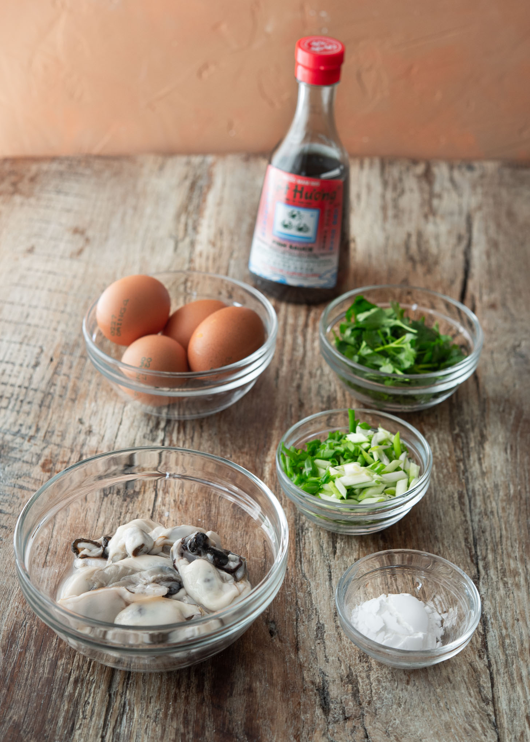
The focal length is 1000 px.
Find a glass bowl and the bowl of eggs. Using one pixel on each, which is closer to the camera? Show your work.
Glass bowl: at (167, 504), depth ≈ 55.4 cm
Bowl of eggs: at (180, 340), depth ≈ 62.8 cm
Depths: 55.4 < 62.8
Closer to the camera: glass bowl
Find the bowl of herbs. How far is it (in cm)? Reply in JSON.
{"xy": [399, 346], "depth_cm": 64.0}
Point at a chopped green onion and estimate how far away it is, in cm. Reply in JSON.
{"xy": [352, 464], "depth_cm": 55.5}
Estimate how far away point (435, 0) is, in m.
0.886
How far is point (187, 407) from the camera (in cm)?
61.5
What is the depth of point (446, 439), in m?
0.630
